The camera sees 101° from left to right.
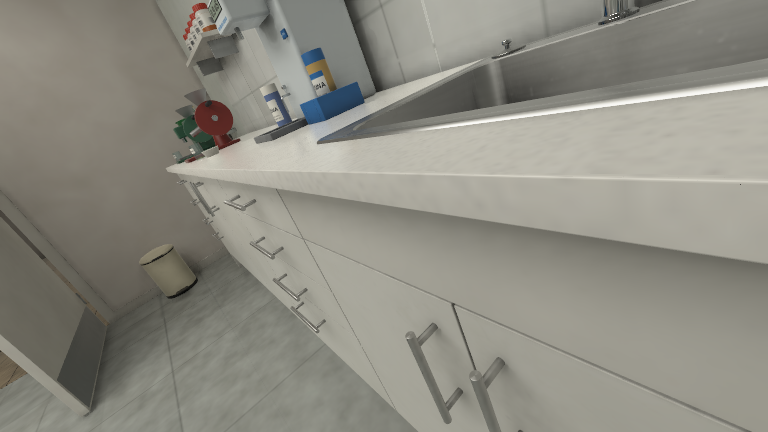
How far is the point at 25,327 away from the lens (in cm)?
158.1

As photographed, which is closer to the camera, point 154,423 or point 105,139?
point 154,423

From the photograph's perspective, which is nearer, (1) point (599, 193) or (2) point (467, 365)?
(1) point (599, 193)

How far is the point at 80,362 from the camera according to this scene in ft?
5.97

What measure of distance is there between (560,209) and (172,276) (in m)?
2.94

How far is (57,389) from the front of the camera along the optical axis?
1533 mm

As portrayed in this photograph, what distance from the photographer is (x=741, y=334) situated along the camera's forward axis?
15.2 centimetres

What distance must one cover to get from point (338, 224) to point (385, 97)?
0.47 metres

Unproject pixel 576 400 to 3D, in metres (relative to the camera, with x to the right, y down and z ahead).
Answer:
(0.164, 0.157, 0.271)

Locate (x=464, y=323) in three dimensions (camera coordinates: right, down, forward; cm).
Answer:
(8.7, 11.6, 34.4)

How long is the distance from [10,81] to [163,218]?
1.22 metres

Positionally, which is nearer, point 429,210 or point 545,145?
point 545,145

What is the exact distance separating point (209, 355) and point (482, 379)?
181.7cm

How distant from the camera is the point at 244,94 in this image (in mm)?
2102

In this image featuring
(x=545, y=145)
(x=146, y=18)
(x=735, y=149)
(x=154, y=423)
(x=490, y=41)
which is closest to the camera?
(x=735, y=149)

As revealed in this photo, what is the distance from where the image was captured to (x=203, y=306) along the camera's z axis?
2214 millimetres

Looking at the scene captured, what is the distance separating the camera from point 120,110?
2414 millimetres

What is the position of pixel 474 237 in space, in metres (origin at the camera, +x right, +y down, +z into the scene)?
(0.073, 0.017, 0.258)

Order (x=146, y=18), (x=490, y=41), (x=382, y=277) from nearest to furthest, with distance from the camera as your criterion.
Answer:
(x=382, y=277), (x=490, y=41), (x=146, y=18)

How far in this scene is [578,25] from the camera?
0.61 metres

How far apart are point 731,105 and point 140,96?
3228 mm

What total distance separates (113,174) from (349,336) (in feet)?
8.62

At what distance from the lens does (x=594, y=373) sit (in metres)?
0.24
